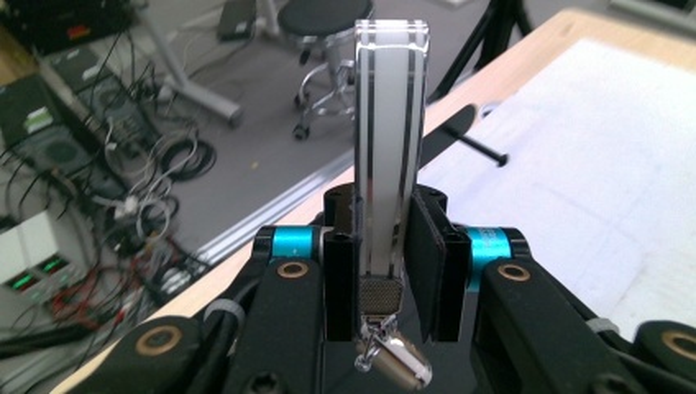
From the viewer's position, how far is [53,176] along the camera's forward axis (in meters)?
1.182

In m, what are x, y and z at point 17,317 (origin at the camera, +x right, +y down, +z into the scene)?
(-1.002, 0.365, 1.073)

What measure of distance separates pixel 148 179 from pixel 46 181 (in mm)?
305

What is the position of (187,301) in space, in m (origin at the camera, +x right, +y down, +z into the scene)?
(-0.179, 0.116, 0.395)

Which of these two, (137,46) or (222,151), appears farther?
(137,46)

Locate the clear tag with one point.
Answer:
(393, 123)

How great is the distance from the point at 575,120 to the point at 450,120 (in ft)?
1.179

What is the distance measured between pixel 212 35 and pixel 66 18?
818mm

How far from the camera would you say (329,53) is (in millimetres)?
1344

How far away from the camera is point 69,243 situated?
1.139m

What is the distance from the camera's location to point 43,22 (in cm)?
199.7

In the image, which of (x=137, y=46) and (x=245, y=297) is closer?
(x=245, y=297)

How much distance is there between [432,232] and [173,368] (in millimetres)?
56

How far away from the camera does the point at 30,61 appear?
1.995 m

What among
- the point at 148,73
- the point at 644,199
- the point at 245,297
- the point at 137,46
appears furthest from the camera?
the point at 137,46

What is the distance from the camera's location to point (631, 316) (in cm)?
32.6

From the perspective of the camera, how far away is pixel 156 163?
4.686 ft

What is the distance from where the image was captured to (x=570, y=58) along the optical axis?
56.6cm
